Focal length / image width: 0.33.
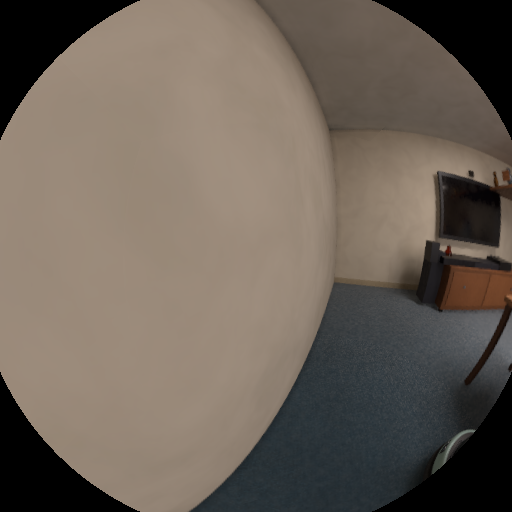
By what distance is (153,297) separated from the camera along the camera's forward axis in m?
0.167

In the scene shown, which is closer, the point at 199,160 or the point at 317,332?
the point at 199,160

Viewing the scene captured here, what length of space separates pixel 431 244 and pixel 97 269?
2674mm

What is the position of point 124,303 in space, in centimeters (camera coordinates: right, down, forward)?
(-13.8, 5.0, 13.5)

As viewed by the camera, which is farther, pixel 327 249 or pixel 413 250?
pixel 413 250

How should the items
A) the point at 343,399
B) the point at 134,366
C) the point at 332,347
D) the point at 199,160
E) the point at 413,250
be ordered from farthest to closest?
the point at 413,250
the point at 332,347
the point at 343,399
the point at 199,160
the point at 134,366

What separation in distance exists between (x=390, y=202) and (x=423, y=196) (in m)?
0.662

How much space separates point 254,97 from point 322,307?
5.783 ft

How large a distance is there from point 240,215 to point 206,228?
0.286 feet

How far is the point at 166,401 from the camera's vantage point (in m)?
0.164

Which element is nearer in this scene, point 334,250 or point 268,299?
point 268,299

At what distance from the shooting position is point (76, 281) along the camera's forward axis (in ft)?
0.294

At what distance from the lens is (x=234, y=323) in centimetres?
31.0

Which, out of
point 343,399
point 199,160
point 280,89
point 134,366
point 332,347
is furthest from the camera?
point 332,347

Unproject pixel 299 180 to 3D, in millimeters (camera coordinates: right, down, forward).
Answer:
(171, -297, 606)

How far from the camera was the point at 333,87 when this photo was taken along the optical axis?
1.070m

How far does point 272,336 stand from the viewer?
19.17 inches

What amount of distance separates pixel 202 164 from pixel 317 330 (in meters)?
1.765

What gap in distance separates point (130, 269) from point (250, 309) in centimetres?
26.7

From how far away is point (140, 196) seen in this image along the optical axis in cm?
14.3

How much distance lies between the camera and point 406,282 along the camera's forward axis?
205.2 centimetres

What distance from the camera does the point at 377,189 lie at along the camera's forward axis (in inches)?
80.75

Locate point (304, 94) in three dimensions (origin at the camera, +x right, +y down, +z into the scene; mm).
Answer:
(339, -1128, 763)
